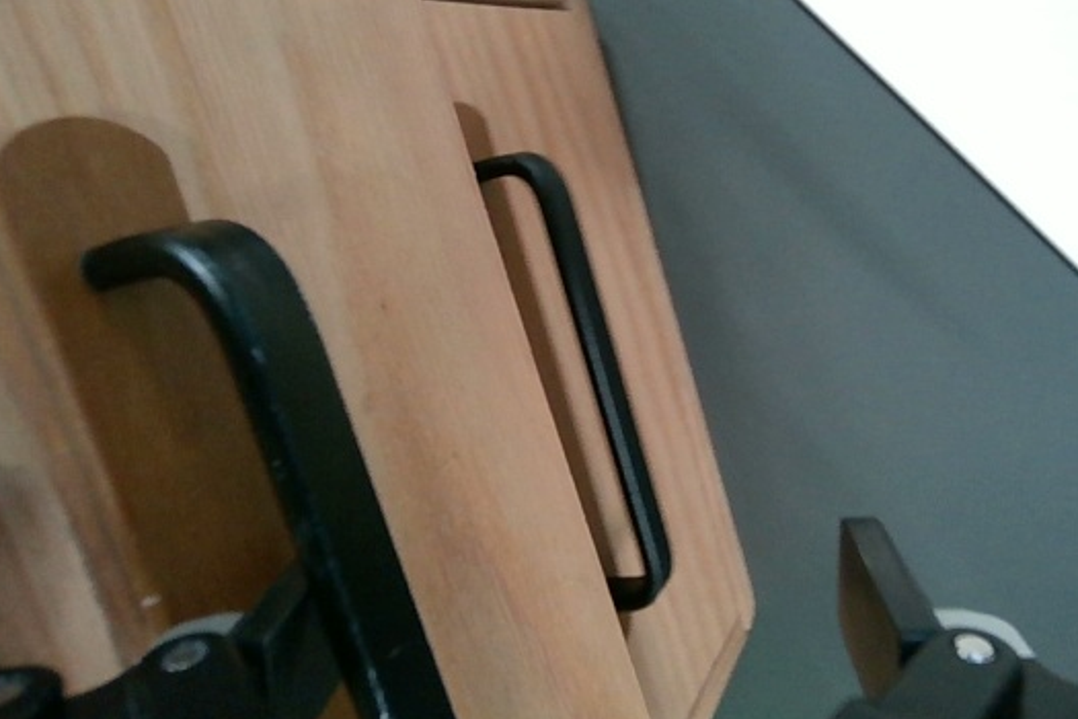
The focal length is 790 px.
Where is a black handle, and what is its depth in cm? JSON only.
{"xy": [243, 286], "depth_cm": 11.8}
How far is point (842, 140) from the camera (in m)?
0.346
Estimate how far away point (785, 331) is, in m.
0.378
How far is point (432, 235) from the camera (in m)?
0.209
